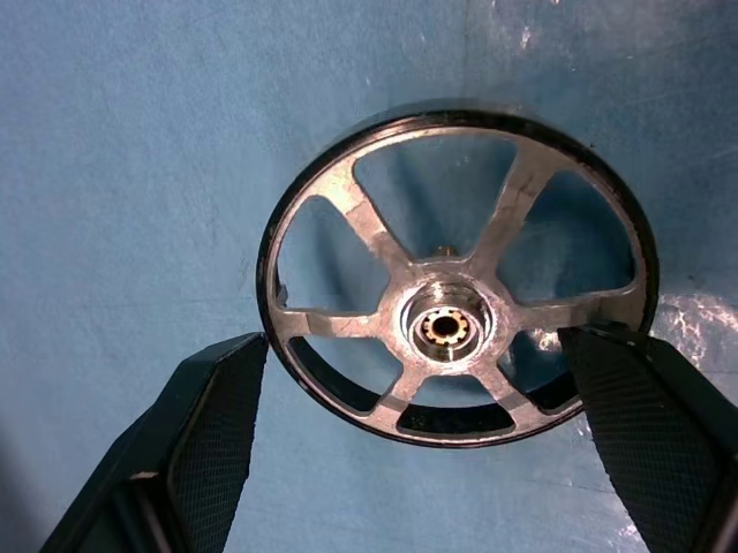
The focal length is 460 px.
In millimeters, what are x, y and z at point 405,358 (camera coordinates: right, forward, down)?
(8, 102, 18)

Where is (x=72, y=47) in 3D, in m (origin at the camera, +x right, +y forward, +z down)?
(-0.107, 0.162, -0.084)

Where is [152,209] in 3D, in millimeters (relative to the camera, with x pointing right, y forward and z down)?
(-80, 168, -26)

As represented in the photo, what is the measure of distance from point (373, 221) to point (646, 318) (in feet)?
0.196

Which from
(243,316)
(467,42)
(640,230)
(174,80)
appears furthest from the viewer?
(243,316)

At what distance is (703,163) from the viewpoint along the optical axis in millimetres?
95

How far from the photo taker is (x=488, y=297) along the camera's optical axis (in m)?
0.094

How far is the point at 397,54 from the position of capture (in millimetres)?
116

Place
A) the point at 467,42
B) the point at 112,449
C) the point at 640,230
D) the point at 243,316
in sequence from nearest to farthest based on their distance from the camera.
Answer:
1. the point at 112,449
2. the point at 640,230
3. the point at 467,42
4. the point at 243,316

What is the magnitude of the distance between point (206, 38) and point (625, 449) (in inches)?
5.84

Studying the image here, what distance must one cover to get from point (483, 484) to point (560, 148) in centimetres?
11.3

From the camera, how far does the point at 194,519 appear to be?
2.58 inches

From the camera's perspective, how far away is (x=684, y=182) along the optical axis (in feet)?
0.321

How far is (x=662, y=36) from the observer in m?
0.091

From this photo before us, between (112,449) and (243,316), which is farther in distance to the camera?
(243,316)

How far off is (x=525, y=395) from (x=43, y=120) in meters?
0.202

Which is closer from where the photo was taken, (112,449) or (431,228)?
(112,449)

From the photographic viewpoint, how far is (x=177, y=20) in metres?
0.137

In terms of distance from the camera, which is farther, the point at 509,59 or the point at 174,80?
the point at 174,80

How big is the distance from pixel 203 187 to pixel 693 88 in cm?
13.7

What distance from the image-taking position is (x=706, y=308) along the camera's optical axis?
10.4 centimetres

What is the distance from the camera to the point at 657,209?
102 millimetres

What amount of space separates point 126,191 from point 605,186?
6.37 inches
